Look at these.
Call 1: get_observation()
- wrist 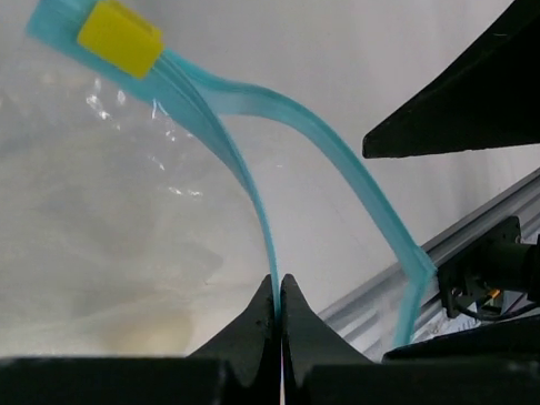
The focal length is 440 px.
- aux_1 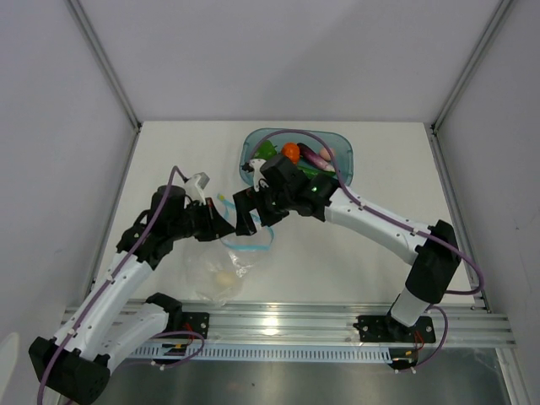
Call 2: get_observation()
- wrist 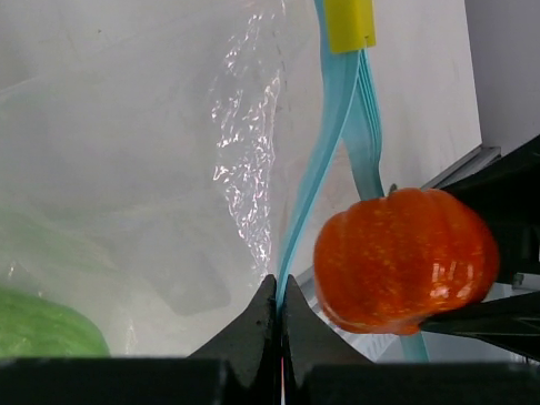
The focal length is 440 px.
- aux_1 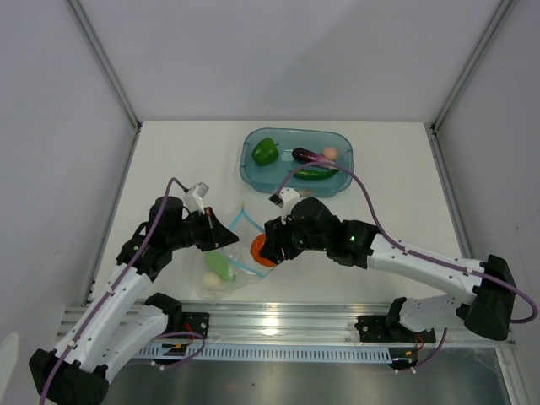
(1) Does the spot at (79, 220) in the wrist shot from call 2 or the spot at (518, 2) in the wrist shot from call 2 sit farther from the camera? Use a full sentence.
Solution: Of the two, the spot at (79, 220) in the wrist shot from call 2 and the spot at (518, 2) in the wrist shot from call 2, the farther is the spot at (518, 2) in the wrist shot from call 2.
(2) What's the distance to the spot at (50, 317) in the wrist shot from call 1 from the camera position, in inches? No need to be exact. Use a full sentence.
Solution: Judging by eye, the spot at (50, 317) in the wrist shot from call 1 is 10 in from the camera.
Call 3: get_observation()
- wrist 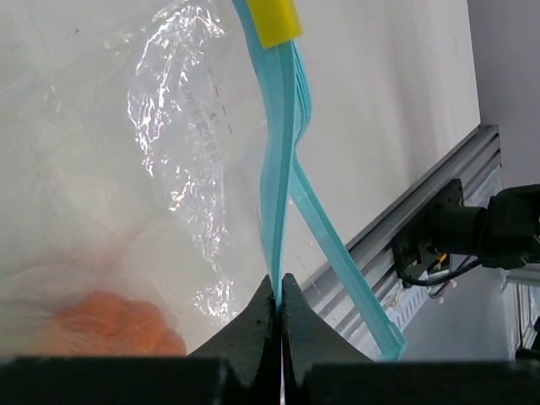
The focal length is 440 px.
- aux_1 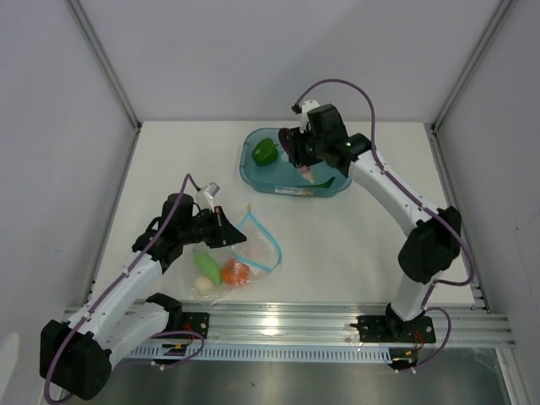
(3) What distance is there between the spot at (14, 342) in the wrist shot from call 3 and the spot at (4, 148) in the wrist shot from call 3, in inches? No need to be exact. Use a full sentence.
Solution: Measured in 3D, the distance from the spot at (14, 342) in the wrist shot from call 3 to the spot at (4, 148) in the wrist shot from call 3 is 4 in.
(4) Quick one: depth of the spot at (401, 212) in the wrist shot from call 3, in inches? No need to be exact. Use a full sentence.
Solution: The distance between the lens and the spot at (401, 212) in the wrist shot from call 3 is 20 in.
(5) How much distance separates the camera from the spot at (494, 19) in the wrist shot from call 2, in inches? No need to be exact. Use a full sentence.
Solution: The depth at the spot at (494, 19) in the wrist shot from call 2 is 28 in.
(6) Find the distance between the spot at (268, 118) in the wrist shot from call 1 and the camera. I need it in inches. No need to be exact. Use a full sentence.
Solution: Along the camera's viewing axis, the spot at (268, 118) in the wrist shot from call 1 is 14 in out.
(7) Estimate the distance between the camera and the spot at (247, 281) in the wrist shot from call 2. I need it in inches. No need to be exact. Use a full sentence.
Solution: The estimated depth of the spot at (247, 281) in the wrist shot from call 2 from the camera is 14 in.
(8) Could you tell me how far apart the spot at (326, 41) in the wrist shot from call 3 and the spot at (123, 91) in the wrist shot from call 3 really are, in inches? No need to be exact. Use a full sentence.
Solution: In the real scene, the spot at (326, 41) in the wrist shot from call 3 and the spot at (123, 91) in the wrist shot from call 3 are separated by 8 in, point to point.
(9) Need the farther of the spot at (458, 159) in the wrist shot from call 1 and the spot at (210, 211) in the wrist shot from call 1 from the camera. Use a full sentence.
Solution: Seen from the camera, of the spot at (458, 159) in the wrist shot from call 1 and the spot at (210, 211) in the wrist shot from call 1 the further one is the spot at (458, 159) in the wrist shot from call 1.
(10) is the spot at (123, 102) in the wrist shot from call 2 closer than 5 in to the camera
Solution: No
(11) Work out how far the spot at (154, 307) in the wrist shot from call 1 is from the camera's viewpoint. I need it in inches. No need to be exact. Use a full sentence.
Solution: In camera coordinates, the spot at (154, 307) in the wrist shot from call 1 has a depth of 12 in.
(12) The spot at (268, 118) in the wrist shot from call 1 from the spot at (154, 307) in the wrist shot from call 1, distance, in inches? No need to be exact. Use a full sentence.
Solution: The distance from the spot at (268, 118) in the wrist shot from call 1 to the spot at (154, 307) in the wrist shot from call 1 is 7 in.
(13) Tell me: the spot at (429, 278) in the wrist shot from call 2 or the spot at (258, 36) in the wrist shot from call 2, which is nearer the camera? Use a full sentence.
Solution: The nearer to the camera, of the spot at (429, 278) in the wrist shot from call 2 and the spot at (258, 36) in the wrist shot from call 2, is the spot at (429, 278) in the wrist shot from call 2.
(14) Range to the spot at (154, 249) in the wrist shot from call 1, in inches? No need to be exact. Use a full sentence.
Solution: The spot at (154, 249) in the wrist shot from call 1 is at a depth of 12 in.
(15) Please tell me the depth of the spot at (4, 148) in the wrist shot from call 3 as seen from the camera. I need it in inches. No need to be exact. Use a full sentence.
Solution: The estimated depth of the spot at (4, 148) in the wrist shot from call 3 from the camera is 9 in.
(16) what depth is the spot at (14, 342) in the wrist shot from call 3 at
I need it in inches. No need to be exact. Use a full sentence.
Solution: The spot at (14, 342) in the wrist shot from call 3 lies at roughly 9 in from the camera.
